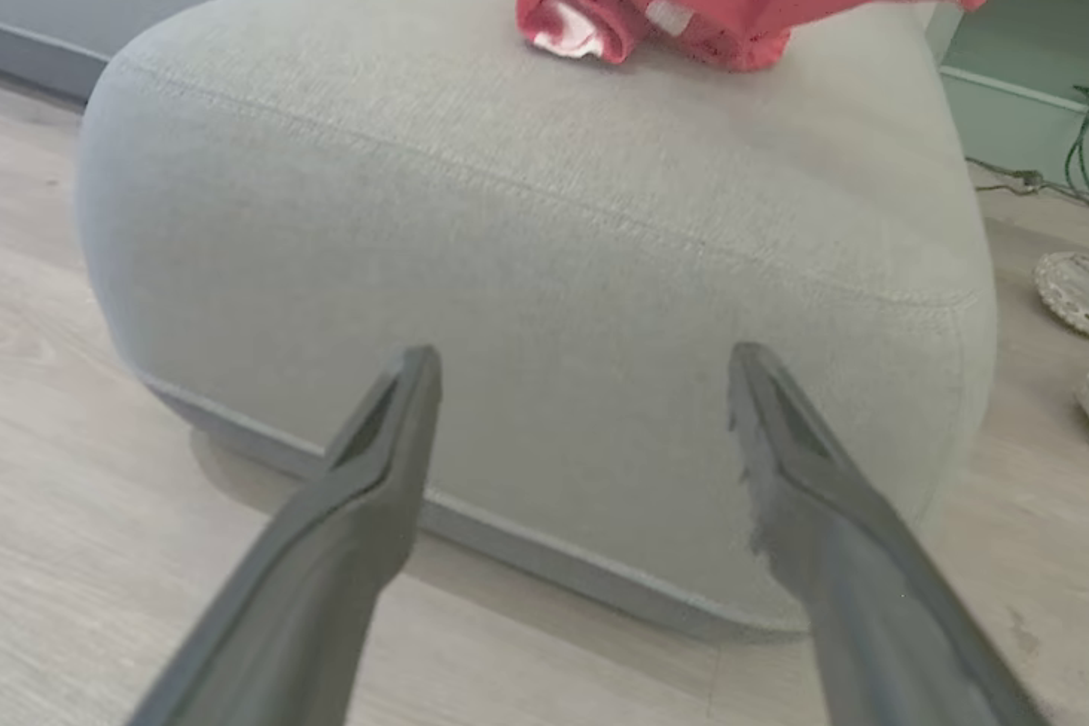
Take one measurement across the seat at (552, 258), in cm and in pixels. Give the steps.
Physical span ≈ 56.5 cm
Opposite edges: (79, 144), (994, 366)
Span in the image = √((994 - 79)² + (366 - 144)²) = 942 px
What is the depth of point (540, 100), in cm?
41.5
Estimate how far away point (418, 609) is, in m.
0.550
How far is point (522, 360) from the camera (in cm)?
41.3
